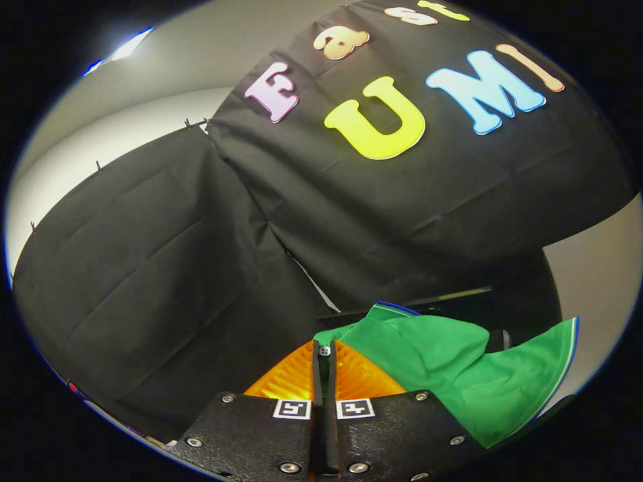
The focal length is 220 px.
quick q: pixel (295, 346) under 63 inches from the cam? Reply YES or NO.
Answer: YES
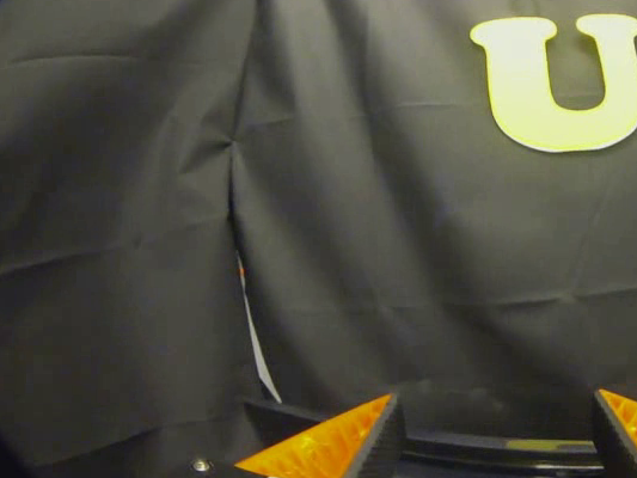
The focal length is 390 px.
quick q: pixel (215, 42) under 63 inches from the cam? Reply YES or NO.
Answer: YES
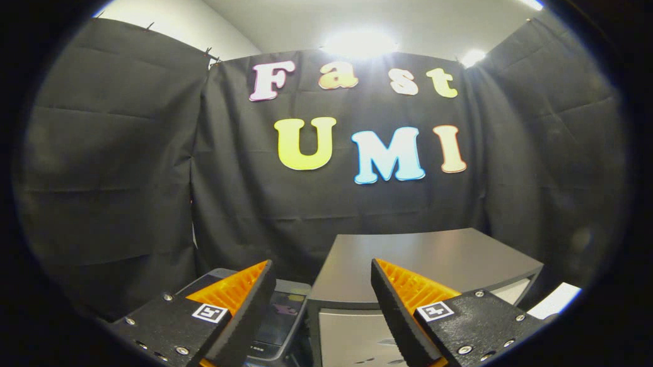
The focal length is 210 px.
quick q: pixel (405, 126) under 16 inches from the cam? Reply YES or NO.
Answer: NO
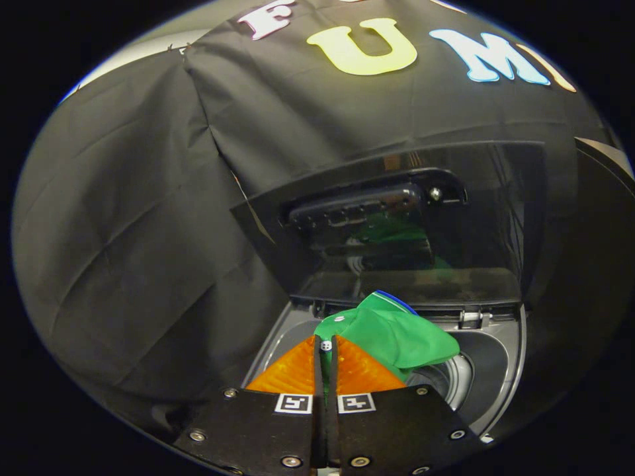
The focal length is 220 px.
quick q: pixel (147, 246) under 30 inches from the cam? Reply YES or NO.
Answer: YES
